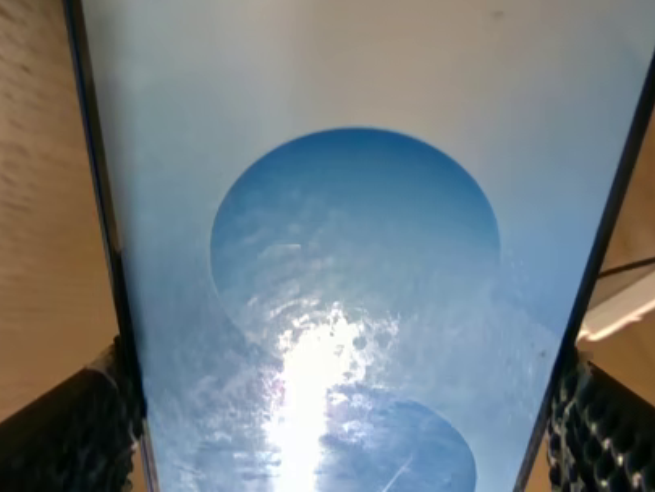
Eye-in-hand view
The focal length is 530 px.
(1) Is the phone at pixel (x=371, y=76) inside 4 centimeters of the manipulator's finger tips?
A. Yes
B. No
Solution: B
